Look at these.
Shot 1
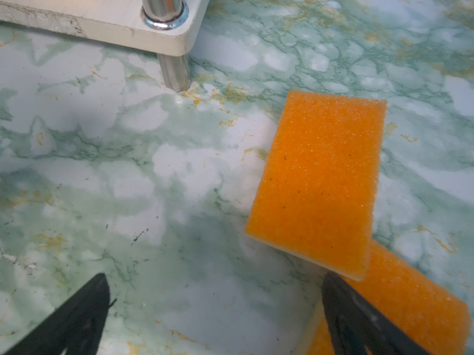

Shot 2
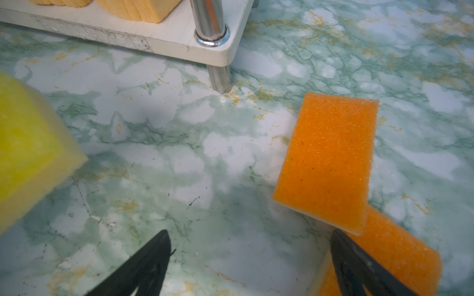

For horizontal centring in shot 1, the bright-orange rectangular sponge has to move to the left.
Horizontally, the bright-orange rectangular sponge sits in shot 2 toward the right.
